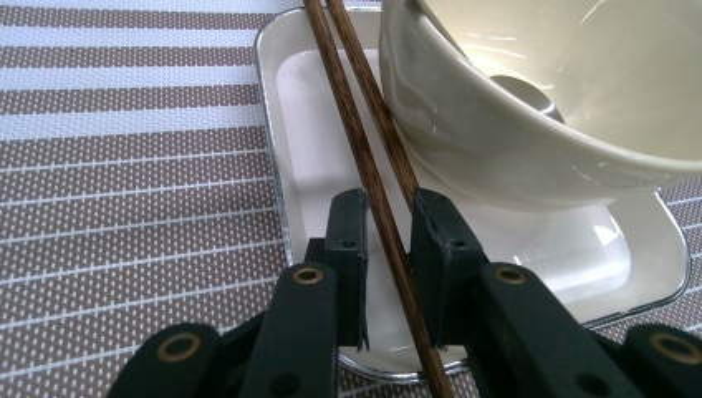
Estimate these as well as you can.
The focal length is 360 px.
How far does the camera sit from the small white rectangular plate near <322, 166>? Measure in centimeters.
14.0 cm
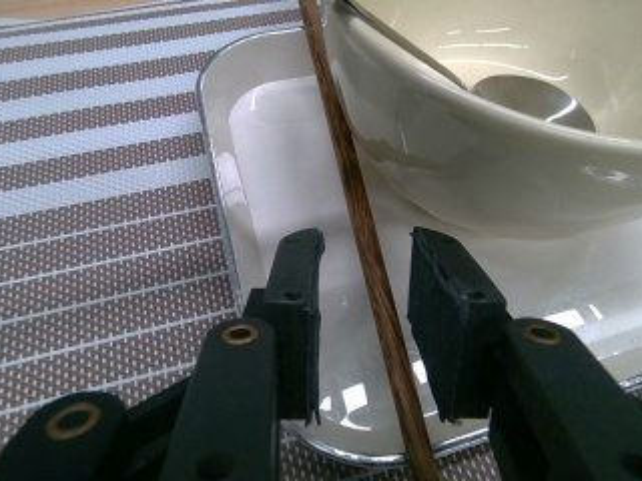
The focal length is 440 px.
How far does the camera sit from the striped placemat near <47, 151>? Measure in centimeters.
15.5 cm
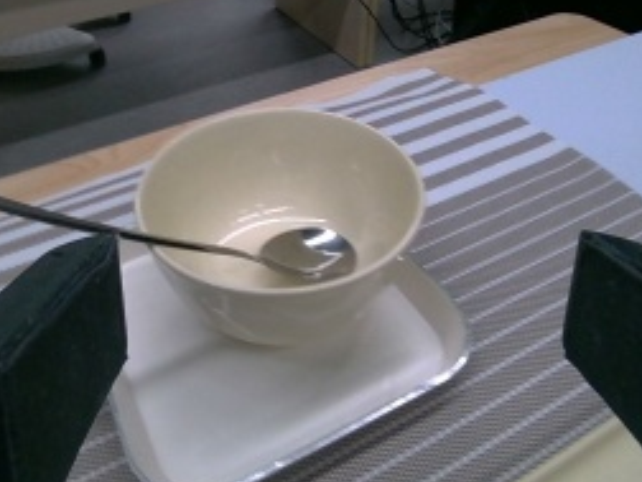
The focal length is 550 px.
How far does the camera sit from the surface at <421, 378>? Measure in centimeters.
24.3 cm
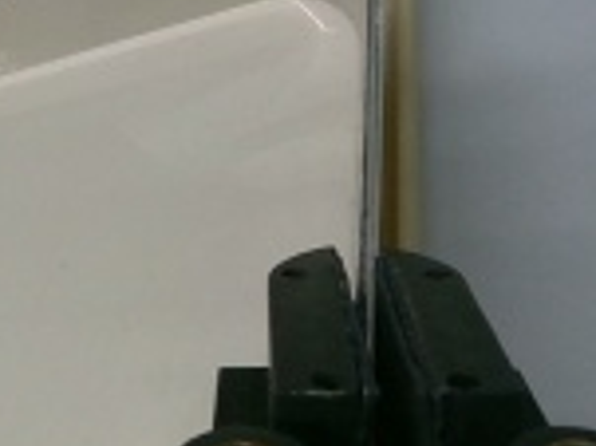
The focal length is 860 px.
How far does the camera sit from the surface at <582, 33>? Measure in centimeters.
16.2 cm
